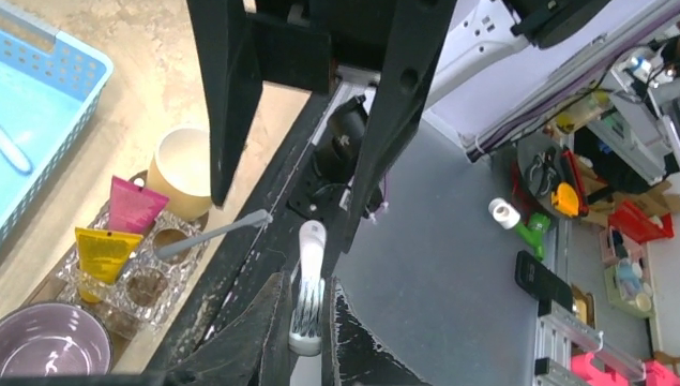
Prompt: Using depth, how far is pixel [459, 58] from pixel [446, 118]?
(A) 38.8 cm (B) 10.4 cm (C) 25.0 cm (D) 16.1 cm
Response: (A) 38.8 cm

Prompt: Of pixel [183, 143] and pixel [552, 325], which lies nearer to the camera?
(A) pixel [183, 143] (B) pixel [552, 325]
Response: (A) pixel [183, 143]

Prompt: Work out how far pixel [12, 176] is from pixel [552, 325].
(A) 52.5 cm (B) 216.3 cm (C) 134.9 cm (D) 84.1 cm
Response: (D) 84.1 cm

